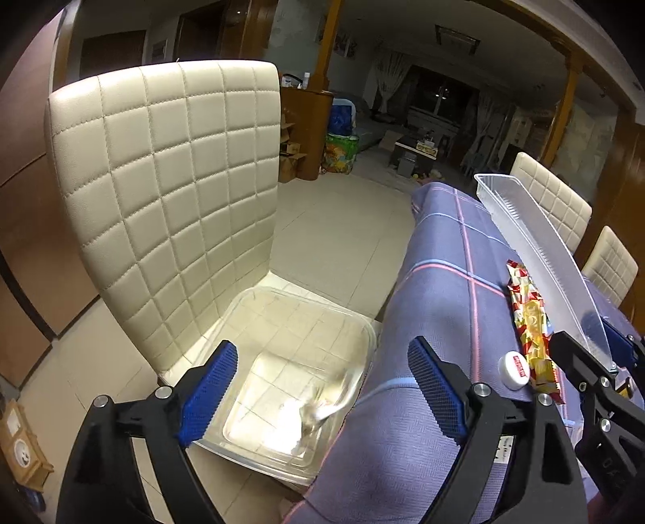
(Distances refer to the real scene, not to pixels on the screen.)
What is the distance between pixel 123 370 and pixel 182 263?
33.03 inches

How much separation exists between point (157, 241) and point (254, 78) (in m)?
0.299

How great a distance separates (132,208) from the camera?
22.6 centimetres

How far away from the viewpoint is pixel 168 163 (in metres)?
0.254

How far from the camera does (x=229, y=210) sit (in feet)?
1.317

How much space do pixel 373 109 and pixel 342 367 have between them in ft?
20.029

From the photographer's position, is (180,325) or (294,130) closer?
(180,325)

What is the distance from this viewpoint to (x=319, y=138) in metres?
2.040

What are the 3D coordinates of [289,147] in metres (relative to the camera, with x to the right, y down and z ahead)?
(-0.294, -1.109, 1.971)

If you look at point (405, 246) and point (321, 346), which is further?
point (405, 246)

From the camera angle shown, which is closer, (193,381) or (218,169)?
(193,381)

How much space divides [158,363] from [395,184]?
113.39 inches

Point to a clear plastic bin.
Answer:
[365, 322]

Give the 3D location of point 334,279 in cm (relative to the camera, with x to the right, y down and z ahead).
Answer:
(6.8, 3.1, 137.4)

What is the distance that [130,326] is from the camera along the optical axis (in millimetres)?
275

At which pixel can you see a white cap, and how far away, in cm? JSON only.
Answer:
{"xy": [514, 369], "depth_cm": 16.8}

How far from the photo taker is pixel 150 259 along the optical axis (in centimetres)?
28.2

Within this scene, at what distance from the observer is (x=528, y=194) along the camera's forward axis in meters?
0.144

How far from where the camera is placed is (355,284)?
1373mm
